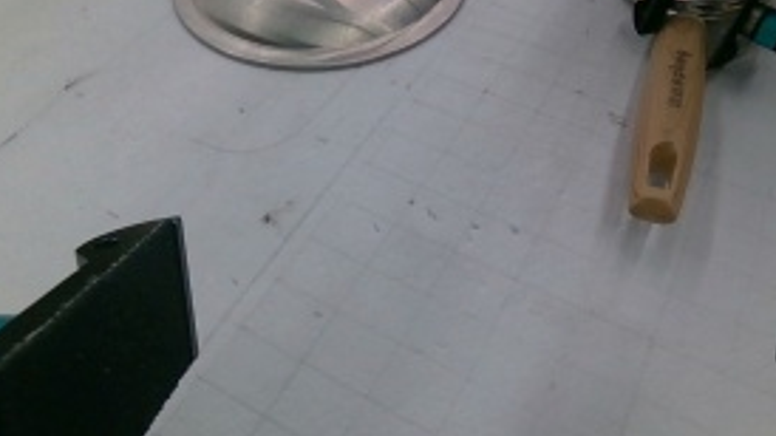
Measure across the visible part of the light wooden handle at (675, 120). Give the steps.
Real size ≈ 2.2 cm
Endpoints: (636, 115), (697, 124)
Size in pixels = √((697 − 636)² + (124 − 115)²) = 62 px
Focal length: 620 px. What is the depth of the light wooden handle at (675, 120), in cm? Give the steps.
Depth = focal length × real size ÷ size in pixels = 620 × 2.2 ÷ 62 = 22.0 cm
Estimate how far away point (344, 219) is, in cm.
22.6
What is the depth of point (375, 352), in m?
0.196
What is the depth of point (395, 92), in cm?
26.6
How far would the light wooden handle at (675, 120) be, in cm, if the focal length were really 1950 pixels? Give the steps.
Depth = focal length × real size ÷ size in pixels = 1950 × 2.2 ÷ 62 = 69.2 cm
